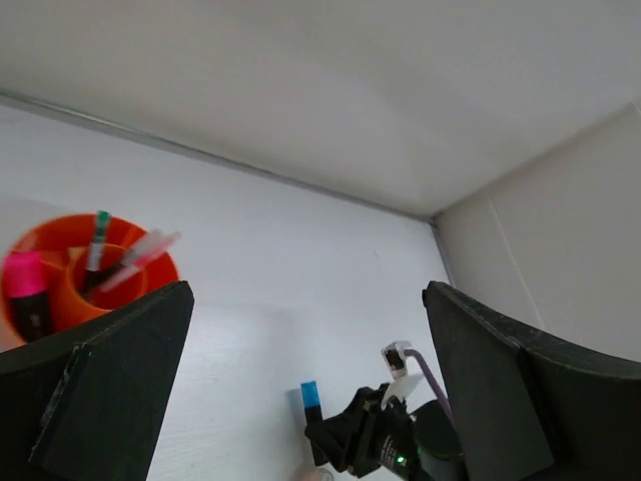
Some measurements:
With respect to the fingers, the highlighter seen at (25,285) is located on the left.
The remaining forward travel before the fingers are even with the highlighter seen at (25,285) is 0.090 m.
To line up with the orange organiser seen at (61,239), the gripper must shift left.
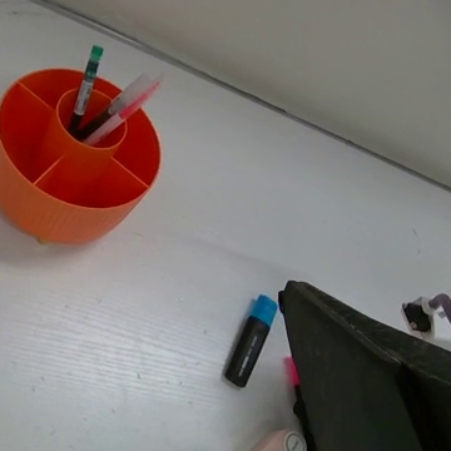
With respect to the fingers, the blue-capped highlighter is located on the right.
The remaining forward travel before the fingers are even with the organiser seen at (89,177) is 0.233 m.
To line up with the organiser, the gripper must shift left.
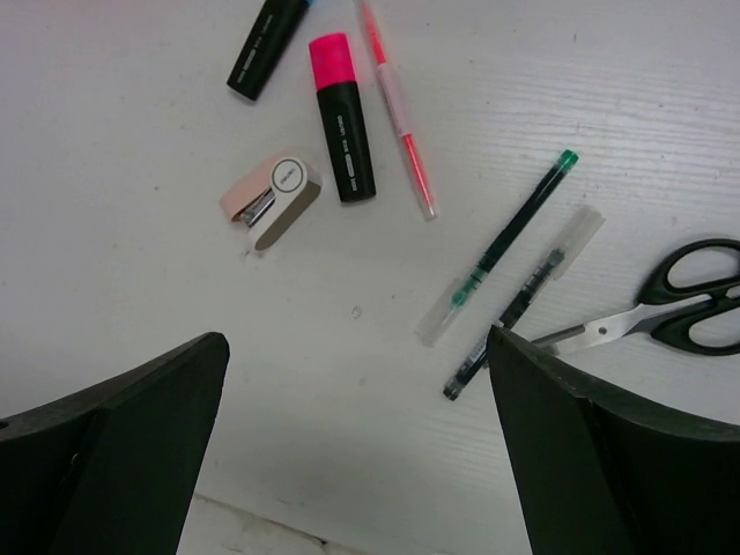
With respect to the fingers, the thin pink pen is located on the right.
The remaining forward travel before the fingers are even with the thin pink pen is 0.201 m.
